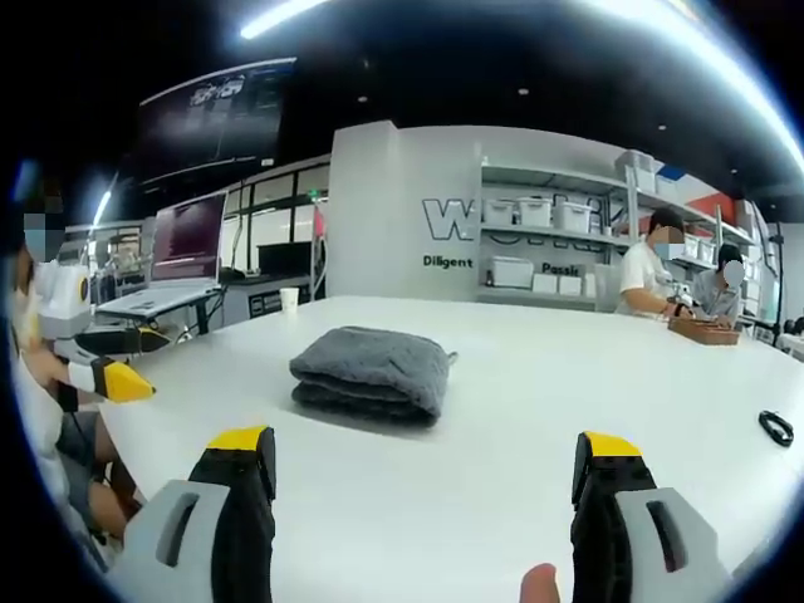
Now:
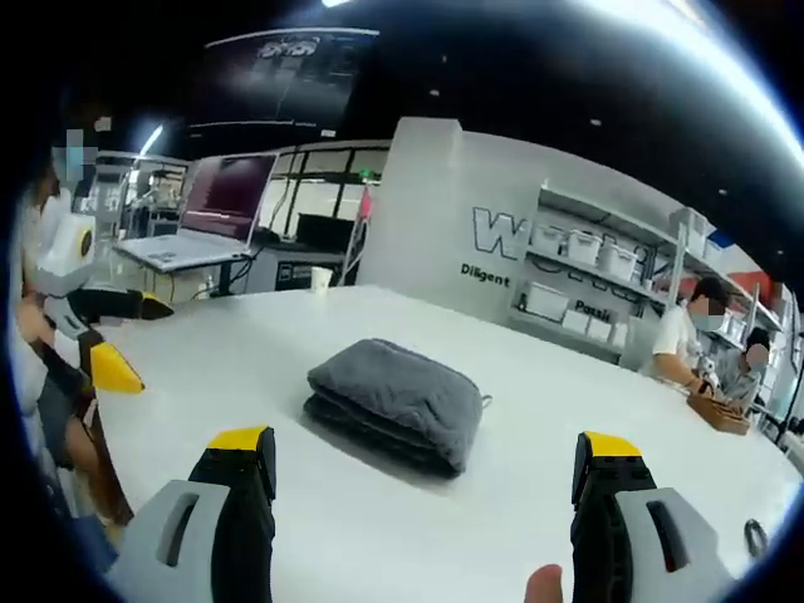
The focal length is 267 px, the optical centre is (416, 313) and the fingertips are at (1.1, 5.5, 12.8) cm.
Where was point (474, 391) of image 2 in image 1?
[436, 348]
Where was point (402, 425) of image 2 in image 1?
[373, 384]
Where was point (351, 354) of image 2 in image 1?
[322, 342]
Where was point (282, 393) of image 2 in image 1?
[274, 394]
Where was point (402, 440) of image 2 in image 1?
[378, 399]
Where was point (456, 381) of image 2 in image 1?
[416, 341]
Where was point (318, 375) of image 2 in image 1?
[297, 364]
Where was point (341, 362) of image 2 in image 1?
[314, 350]
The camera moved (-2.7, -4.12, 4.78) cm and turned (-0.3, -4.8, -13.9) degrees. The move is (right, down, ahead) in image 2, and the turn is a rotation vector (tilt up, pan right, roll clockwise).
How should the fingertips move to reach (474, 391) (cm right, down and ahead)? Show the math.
In image 1: (436, 348)
Lens distortion: too large to triangulate
Depth by eye ≈ 31.1 cm
Right of the camera ≈ 7.1 cm
Down from the camera ≈ 9.5 cm
Offset = (right, down, depth) − fingertips = (7.1, 9.5, 31.1) − (1.1, 5.5, 12.8) = (6.0, 4.0, 18.3) cm
Would closing now pinch that exact spot? no
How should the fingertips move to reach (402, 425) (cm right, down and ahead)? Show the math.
In image 1: (373, 384)
Lens distortion: too large to triangulate
Depth by eye ≈ 24.0 cm
Right of the camera ≈ -1.3 cm
Down from the camera ≈ 10.7 cm
Offset = (right, down, depth) − fingertips = (-1.3, 10.7, 24.0) − (1.1, 5.5, 12.8) = (-2.4, 5.2, 11.2) cm
Would closing now pinch that exact spot? no
